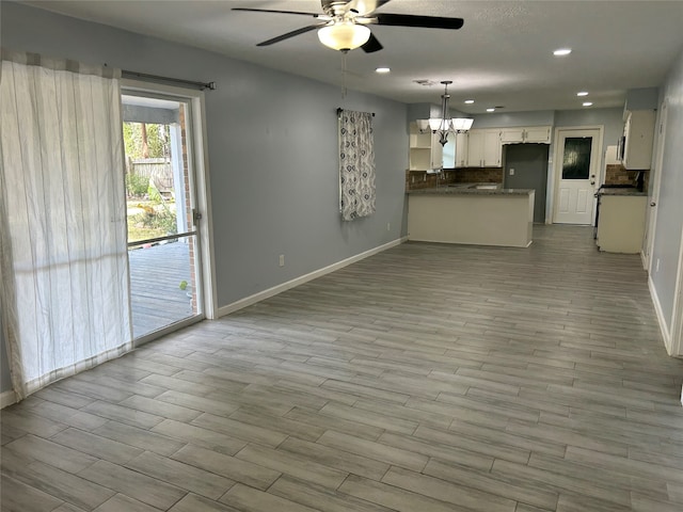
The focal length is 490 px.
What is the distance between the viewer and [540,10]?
312 centimetres

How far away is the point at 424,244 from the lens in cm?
855

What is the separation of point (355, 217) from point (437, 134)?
3048mm

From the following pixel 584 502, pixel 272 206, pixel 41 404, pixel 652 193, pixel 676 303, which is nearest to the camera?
pixel 584 502

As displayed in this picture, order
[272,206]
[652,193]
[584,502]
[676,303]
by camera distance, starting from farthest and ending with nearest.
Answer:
[652,193]
[272,206]
[676,303]
[584,502]

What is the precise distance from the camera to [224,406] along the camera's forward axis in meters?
2.93

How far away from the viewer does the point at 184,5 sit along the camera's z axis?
118 inches

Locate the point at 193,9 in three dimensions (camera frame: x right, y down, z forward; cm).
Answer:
(-93, -156, 307)

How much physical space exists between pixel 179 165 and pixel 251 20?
1.48m

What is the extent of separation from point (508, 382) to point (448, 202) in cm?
566

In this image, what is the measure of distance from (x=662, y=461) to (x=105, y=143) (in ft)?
12.5

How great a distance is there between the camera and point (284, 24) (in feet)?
11.1

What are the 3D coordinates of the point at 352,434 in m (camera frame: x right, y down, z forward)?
(0.06, 0.96, 2.62)

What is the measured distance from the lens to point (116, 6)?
9.86 ft

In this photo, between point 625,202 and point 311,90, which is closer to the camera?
point 311,90

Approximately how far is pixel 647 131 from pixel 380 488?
266 inches

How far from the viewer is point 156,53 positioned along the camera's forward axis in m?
3.80

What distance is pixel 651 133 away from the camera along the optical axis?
266 inches

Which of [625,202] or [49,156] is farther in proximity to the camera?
[625,202]

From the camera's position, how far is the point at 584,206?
10484 millimetres

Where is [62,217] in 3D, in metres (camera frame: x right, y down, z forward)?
(-1.83, -0.26, 3.19)

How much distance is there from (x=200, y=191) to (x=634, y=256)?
6.33m

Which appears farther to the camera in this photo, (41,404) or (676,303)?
(676,303)
